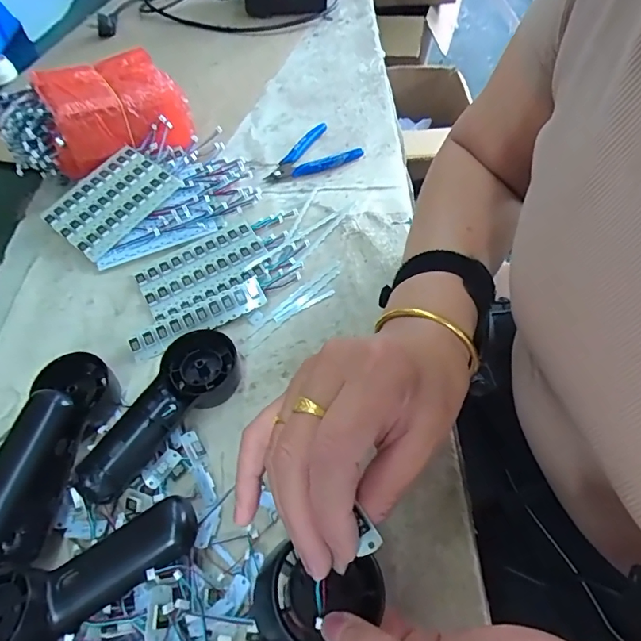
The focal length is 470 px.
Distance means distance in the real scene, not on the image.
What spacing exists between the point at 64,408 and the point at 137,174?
292mm

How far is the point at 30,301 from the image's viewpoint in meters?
0.470

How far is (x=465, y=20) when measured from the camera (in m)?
2.261

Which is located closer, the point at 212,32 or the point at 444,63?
the point at 212,32

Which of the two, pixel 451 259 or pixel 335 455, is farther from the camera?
pixel 451 259

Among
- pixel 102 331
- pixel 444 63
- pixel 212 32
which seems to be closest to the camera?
pixel 102 331

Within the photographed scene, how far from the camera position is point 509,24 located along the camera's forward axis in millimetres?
2268

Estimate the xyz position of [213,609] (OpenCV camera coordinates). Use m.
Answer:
(-0.067, 0.183, 0.297)

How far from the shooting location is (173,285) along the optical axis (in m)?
0.464

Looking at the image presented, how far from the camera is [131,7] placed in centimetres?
87.6

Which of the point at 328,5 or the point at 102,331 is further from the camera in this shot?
the point at 328,5

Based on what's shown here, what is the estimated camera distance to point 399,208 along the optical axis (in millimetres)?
519

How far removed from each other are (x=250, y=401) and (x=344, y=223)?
0.225 metres

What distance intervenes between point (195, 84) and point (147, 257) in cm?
35.8

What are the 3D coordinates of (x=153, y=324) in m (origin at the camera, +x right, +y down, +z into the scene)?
(-0.153, 0.004, 0.431)

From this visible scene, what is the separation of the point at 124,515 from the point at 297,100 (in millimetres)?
559

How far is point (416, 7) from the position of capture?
1735 mm

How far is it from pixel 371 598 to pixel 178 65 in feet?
2.383

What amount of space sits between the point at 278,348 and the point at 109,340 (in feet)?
0.521

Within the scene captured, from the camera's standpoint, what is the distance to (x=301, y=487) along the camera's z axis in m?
0.198

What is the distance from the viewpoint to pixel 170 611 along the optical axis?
0.918 ft

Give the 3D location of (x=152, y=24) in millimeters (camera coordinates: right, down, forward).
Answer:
(-300, -529, 841)

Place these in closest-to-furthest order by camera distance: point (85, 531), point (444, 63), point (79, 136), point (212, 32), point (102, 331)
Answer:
point (85, 531), point (102, 331), point (79, 136), point (212, 32), point (444, 63)
